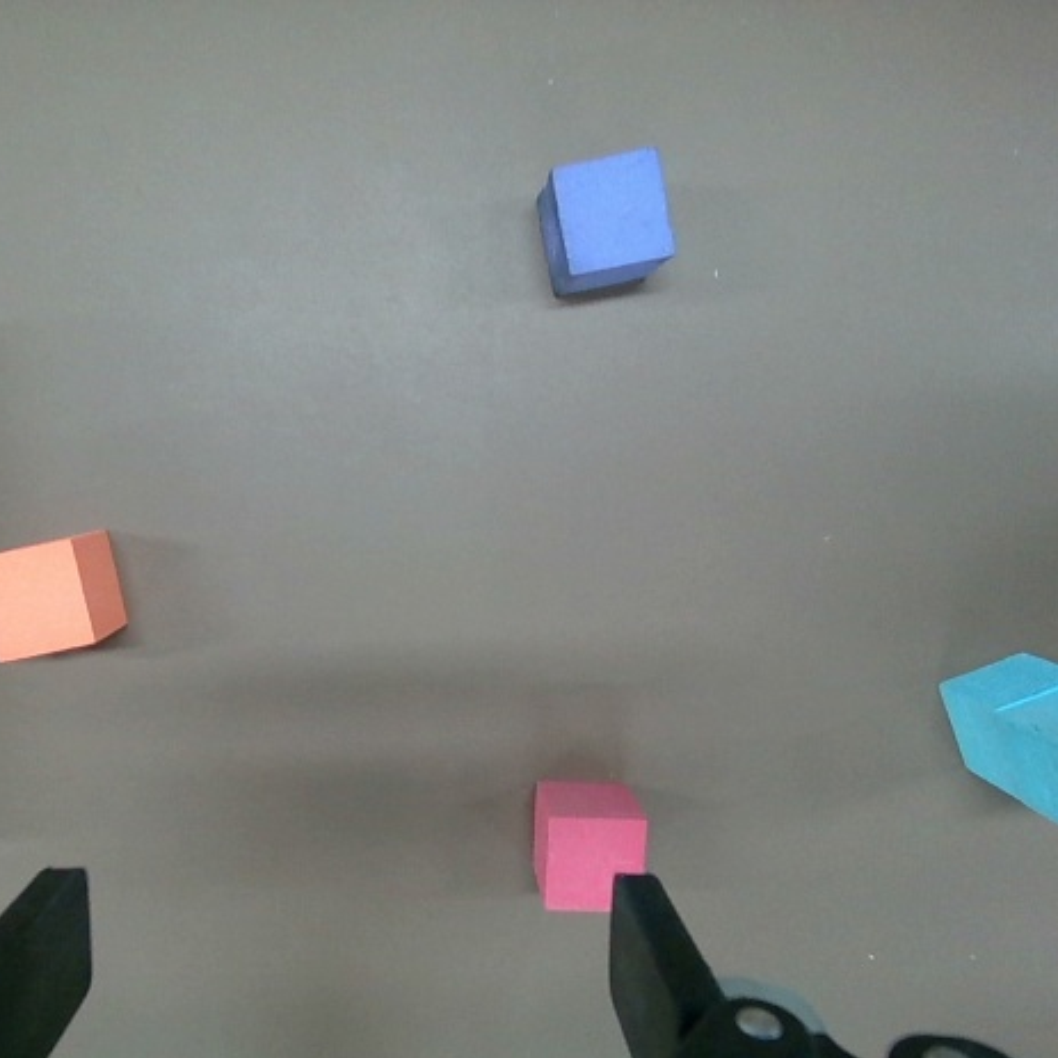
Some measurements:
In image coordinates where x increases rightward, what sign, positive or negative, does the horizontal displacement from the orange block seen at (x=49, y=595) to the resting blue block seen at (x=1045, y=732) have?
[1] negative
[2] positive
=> 2
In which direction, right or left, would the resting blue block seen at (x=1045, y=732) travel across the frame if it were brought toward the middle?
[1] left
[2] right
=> 1
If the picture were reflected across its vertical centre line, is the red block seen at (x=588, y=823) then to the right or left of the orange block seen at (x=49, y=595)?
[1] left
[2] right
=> 1
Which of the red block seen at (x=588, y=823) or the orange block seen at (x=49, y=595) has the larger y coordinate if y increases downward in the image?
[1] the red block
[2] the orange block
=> 1
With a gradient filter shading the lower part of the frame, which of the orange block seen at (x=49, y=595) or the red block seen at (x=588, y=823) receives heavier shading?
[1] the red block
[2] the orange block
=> 1
